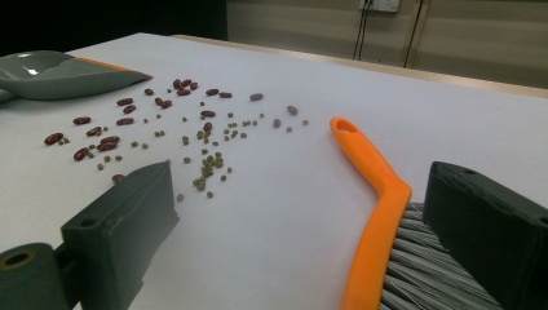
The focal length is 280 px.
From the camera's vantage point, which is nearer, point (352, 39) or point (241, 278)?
point (241, 278)

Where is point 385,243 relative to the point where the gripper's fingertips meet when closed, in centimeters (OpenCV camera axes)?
(5.1, 4.1, 3.7)

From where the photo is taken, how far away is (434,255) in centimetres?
14.6

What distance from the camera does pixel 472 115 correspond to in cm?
29.3

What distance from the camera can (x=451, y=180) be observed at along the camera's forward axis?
76 millimetres

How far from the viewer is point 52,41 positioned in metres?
1.04

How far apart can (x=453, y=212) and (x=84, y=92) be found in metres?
0.39

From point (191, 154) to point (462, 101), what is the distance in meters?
0.30

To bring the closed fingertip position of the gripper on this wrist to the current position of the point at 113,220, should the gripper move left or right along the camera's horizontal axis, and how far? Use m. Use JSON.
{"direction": "left", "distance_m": 0.045}

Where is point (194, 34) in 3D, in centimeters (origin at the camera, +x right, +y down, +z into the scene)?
(-37.7, -57.3, 133.5)

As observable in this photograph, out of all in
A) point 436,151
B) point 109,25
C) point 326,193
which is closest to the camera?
point 326,193

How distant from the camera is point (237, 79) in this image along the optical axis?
0.39 meters

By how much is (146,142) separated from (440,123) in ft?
0.94

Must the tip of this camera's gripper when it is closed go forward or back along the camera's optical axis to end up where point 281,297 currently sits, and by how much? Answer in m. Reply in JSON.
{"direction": "forward", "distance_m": 0.028}

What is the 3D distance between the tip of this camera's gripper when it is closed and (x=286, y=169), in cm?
11.1

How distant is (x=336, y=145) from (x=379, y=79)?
18.1 centimetres

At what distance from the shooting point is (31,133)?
27.6 centimetres

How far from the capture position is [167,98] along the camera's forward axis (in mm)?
338

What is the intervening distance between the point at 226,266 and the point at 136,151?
14.7 centimetres

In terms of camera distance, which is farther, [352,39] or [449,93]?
[352,39]

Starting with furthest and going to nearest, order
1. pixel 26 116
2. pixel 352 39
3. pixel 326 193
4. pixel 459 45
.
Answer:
pixel 352 39, pixel 459 45, pixel 26 116, pixel 326 193

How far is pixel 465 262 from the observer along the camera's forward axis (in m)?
0.07

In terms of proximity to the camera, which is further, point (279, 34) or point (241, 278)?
point (279, 34)

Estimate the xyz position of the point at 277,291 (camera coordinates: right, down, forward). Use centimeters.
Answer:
(0.2, 7.0, 14.3)

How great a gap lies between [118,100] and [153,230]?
1.029 feet

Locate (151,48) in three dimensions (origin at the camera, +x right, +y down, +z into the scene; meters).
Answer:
(-0.228, -0.199, 0.525)

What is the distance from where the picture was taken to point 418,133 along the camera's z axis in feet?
0.88
